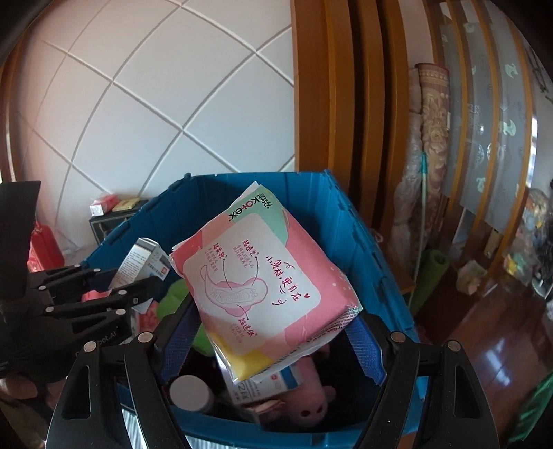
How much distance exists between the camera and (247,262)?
0.306 ft

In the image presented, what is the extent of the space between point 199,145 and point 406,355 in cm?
85.9

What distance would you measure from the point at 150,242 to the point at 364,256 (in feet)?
0.761

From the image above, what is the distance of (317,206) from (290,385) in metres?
0.490

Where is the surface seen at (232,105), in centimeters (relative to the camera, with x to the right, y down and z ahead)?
(-15.0, -49.1, 69.0)

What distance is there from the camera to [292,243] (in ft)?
0.310

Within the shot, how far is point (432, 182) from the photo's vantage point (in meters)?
0.815

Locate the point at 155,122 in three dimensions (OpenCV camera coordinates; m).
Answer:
(-0.455, -0.442, 0.653)

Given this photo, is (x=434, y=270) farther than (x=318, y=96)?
Yes

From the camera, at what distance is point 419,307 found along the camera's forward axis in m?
1.100

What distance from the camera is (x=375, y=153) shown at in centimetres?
73.0

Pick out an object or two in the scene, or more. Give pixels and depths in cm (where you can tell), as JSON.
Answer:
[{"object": "pink plush", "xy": [308, 401], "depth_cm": 14.3}, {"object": "white-capped bottle", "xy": [190, 392]}]

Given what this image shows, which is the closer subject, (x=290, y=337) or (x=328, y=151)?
(x=290, y=337)

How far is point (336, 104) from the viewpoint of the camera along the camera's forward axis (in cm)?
61.2

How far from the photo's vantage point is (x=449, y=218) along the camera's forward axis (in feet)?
3.049

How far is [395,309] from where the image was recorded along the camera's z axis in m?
0.152

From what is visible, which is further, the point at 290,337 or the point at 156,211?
the point at 156,211

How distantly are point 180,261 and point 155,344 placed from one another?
0.047 m
